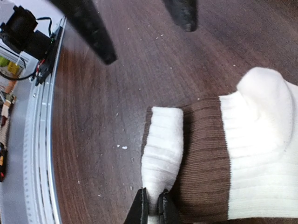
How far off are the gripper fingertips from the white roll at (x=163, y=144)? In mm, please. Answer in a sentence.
The white roll at (x=163, y=144) is located 35 mm from the end effector's fingertips.
